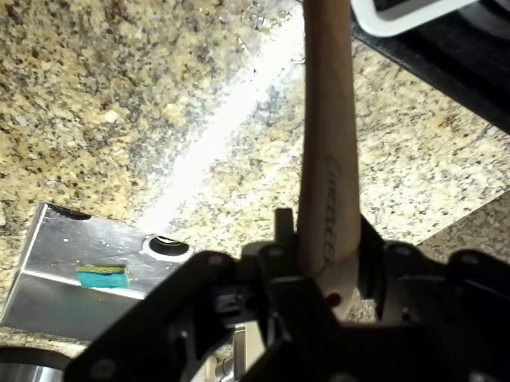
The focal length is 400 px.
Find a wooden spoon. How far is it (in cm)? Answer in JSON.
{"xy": [330, 120], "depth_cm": 14.4}
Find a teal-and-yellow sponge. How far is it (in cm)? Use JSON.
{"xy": [103, 277], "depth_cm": 97.7}
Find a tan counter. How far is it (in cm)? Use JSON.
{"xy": [113, 131], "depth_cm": 43.3}
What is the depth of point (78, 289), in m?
1.021
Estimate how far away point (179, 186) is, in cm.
50.5
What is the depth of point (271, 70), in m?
0.379
